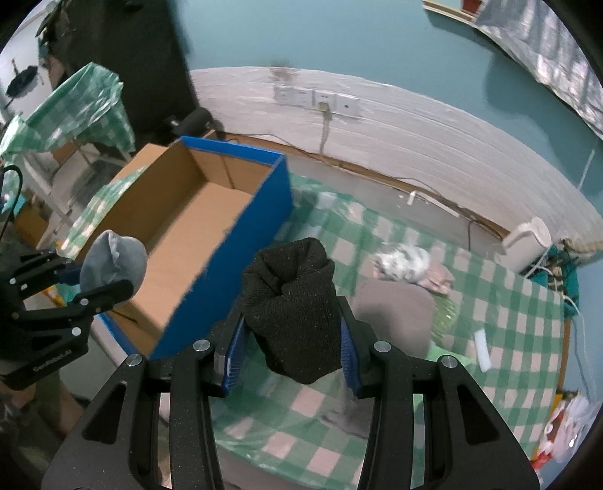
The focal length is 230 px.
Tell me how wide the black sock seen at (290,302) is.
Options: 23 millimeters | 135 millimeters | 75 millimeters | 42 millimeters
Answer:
42 millimeters
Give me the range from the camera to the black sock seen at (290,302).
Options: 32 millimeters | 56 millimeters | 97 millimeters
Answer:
97 millimeters
